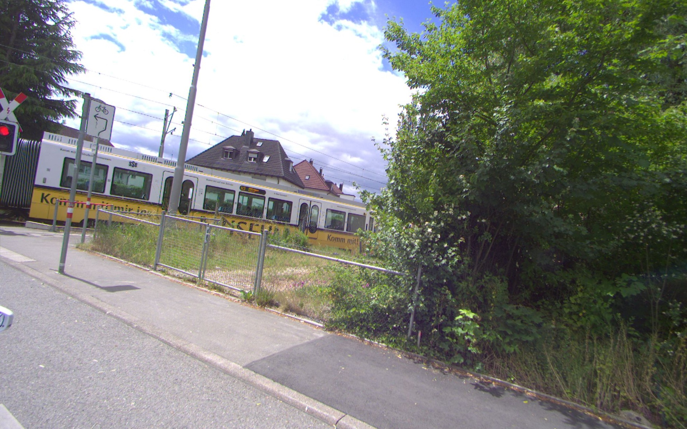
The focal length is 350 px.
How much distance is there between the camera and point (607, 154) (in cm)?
456

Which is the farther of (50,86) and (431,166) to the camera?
(50,86)

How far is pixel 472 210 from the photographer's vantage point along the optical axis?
4554 millimetres

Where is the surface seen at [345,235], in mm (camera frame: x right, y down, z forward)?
(29, 705, 22586)

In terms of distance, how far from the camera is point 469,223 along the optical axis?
176 inches

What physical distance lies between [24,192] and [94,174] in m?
3.46

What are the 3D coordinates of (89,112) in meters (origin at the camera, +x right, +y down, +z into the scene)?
(-4.49, -1.88, 6.21)

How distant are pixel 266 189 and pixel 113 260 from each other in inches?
462

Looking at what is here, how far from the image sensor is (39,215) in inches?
546

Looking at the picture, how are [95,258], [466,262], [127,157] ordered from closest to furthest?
[466,262] → [95,258] → [127,157]

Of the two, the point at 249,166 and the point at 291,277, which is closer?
the point at 291,277

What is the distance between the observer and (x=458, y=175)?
4460mm

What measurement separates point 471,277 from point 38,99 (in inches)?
1104

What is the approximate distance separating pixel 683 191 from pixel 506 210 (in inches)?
78.7

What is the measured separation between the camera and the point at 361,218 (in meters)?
25.9

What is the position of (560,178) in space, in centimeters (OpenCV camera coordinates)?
(247, -50, 405)

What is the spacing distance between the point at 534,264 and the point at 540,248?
588 mm

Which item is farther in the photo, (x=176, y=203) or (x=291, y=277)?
(x=176, y=203)

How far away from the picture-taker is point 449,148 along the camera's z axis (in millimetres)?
4934

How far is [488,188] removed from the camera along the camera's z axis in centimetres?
427

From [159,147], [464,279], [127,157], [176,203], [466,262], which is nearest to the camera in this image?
[466,262]

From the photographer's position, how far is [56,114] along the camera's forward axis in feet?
67.8

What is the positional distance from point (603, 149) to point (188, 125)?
42.6 feet
